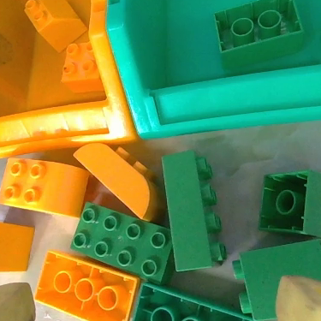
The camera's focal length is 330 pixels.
[request] Check whether the end effector's approach axis comes within 0.95 inches of the green bin at column 172, row 36. Yes or no?
[reply] No
[request] What distance along the pointing axis separates the jaws from the green bin at column 172, row 36? (Unit: inches)
[reply] 7.5 inches
[request] Compared with the jaws, is the green eight-stud lego at column 123, row 237 on the left or the right?
[reply] Left
[request] How deep is the green eight-stud lego at column 123, row 237 relative to the fingertips, in the gripper's pointing direction? (Unit: inches)
[reply] 3.6 inches
